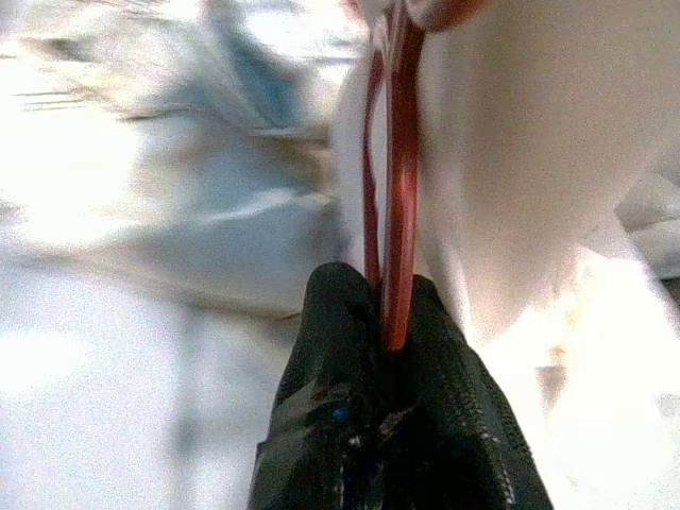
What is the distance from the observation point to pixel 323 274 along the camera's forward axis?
0.266ft

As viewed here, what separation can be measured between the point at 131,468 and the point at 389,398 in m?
0.126

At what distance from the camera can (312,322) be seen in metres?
0.071

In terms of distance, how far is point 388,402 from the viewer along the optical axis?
0.206 ft

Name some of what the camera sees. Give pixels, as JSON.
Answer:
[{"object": "hanger", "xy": [395, 159]}]

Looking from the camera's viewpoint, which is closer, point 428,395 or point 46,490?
point 428,395

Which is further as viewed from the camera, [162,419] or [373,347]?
[162,419]

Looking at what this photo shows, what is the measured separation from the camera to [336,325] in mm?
69

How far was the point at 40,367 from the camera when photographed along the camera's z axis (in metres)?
0.150

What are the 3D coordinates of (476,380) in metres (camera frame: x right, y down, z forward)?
(0.020, 0.019, 0.063)

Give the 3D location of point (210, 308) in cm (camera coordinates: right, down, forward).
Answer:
(-5.6, 2.5, 19.0)

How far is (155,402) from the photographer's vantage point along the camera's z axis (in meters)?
0.162

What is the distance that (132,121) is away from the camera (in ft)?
0.589

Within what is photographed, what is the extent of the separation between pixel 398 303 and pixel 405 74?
35 mm

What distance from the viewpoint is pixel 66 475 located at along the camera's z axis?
138mm

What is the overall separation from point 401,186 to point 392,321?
0.069 feet

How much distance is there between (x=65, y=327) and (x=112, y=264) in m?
0.028

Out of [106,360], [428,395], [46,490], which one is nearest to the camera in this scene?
[428,395]
